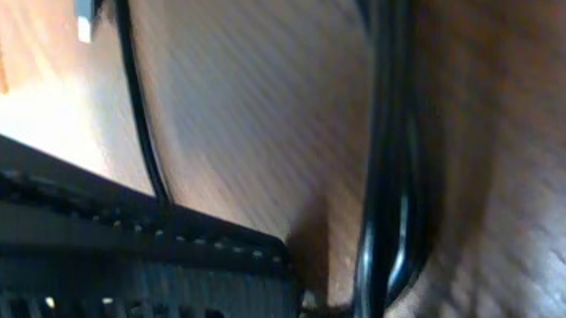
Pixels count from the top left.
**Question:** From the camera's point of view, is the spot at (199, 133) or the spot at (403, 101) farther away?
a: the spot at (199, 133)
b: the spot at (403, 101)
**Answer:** a

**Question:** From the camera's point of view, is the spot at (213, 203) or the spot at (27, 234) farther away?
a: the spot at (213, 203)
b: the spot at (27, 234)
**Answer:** a

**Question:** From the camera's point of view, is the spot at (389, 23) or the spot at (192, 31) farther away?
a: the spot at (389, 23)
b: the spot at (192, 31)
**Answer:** b

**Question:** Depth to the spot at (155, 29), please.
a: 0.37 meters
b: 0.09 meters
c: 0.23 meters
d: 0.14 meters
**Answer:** d

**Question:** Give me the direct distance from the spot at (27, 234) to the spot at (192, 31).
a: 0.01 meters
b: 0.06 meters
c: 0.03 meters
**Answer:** b

